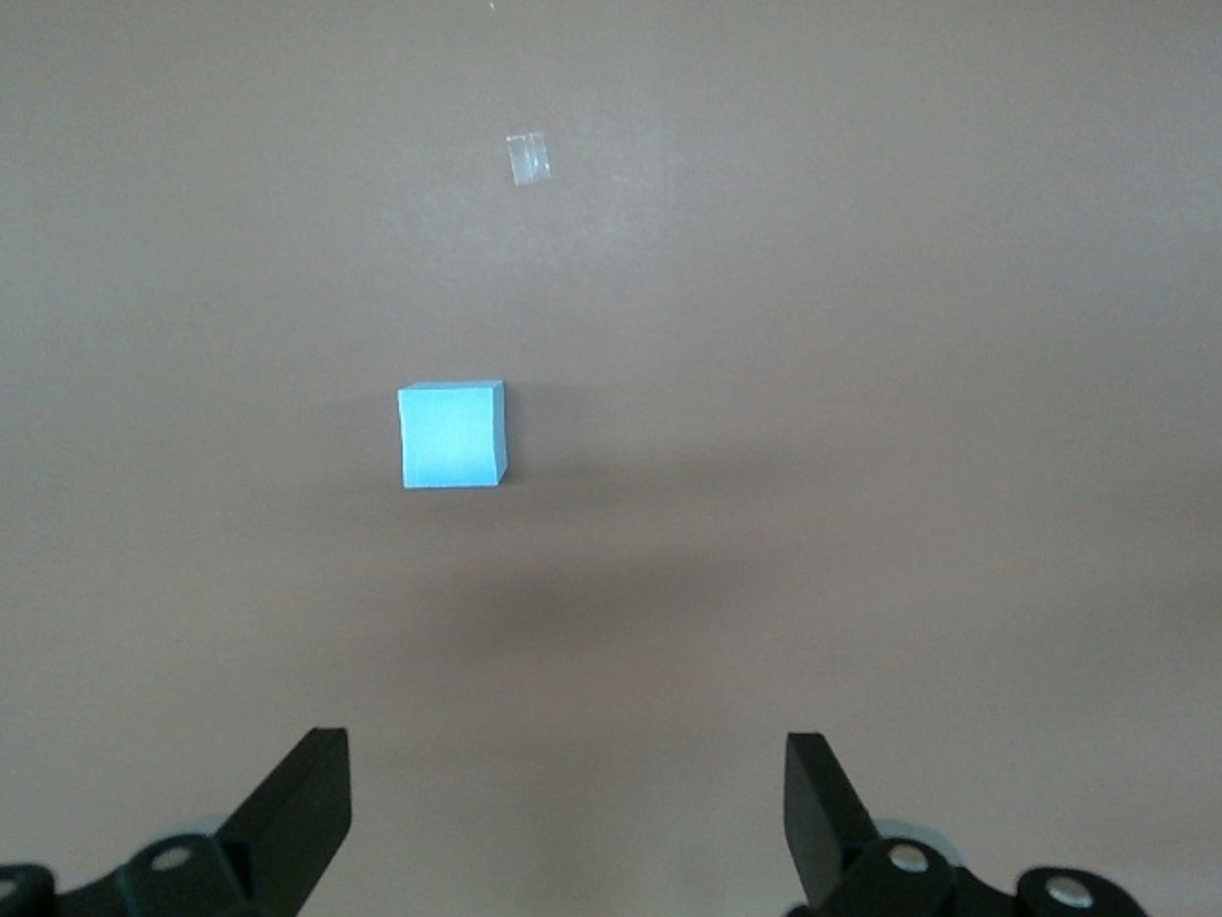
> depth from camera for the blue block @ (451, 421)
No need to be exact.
17 inches
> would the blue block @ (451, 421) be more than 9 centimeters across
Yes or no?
no
